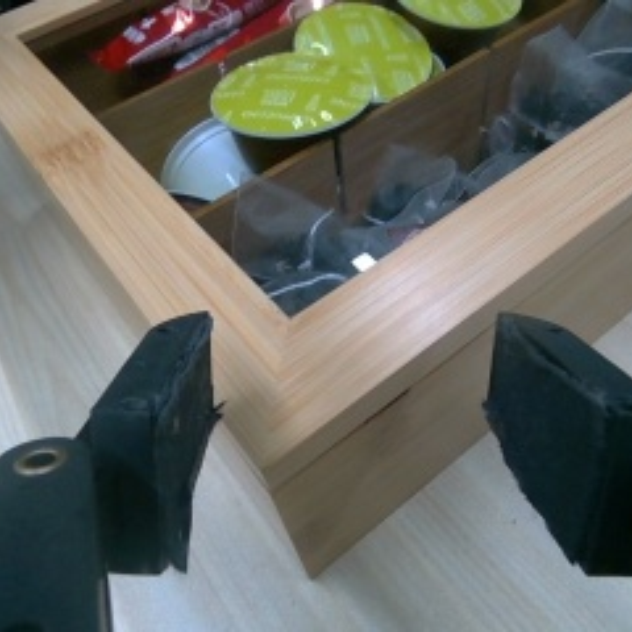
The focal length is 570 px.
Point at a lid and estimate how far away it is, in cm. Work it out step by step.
Pixel: (293, 96)
Edge pixels: (211, 96), (369, 96)
Size in the image = 369 - 211 = 158 px
Actual size: about 5.2 cm
Distance = focal length * actual size / size in the image = 570 * 5.2 / 158 = 18.8 cm
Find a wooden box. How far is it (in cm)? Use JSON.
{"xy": [351, 380], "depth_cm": 11.1}
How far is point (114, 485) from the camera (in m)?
0.07
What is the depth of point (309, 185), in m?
0.18
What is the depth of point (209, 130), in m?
0.21
